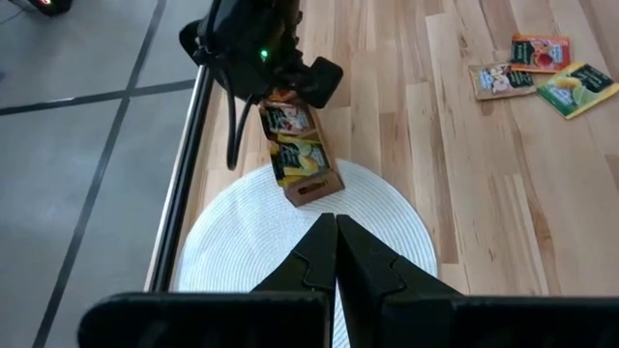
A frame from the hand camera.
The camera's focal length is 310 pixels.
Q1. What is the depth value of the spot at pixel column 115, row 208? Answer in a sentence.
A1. It's about 1.716 m away.

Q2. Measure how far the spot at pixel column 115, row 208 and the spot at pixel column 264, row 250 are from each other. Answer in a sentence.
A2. I'd say 1.627 m.

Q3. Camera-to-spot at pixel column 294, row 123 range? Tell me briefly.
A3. 0.460 m from the camera.

